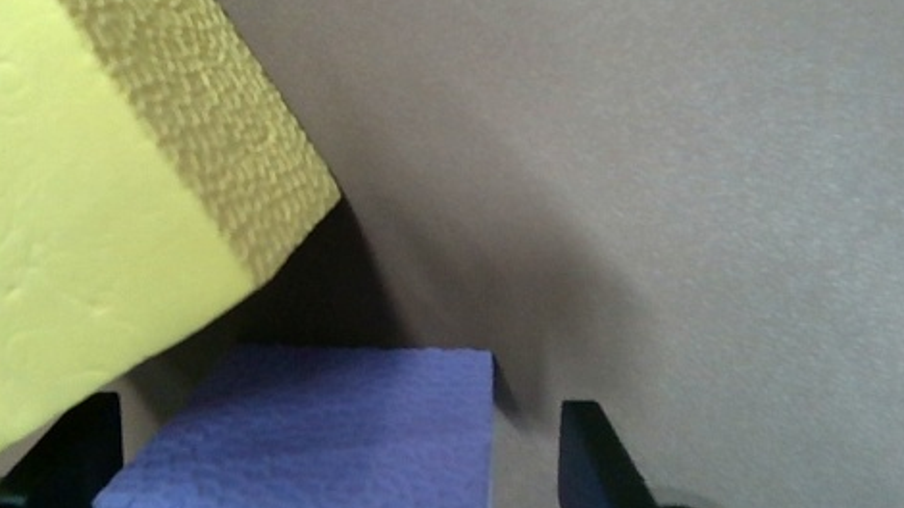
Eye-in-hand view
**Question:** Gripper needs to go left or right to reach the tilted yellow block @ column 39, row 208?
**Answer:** left

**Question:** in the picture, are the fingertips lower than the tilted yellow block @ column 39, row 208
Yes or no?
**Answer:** yes

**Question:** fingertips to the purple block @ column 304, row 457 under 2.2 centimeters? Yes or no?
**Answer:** no

